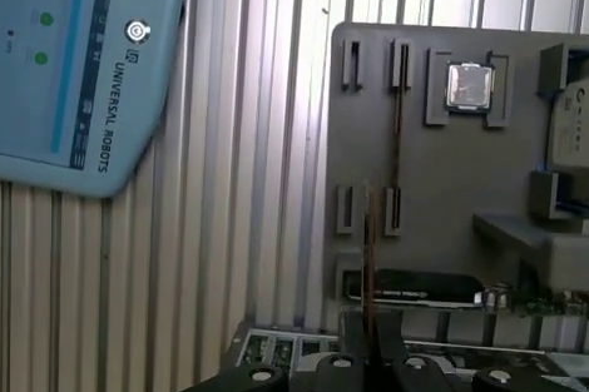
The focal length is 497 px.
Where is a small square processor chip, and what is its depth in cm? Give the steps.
Pixel: (470, 87)
Edge pixels: (469, 63), (469, 112)
Span in pixels = 112 - 63 = 49 px
Physical span ≈ 3.6 cm
Distance from the camera = focal length × physical span / span in pixels = 497 × 3.6 / 49 = 36.5 cm
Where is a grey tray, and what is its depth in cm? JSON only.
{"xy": [430, 200], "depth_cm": 38.8}
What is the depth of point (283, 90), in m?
0.386
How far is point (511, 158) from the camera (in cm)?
38.6
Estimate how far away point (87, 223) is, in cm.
39.1
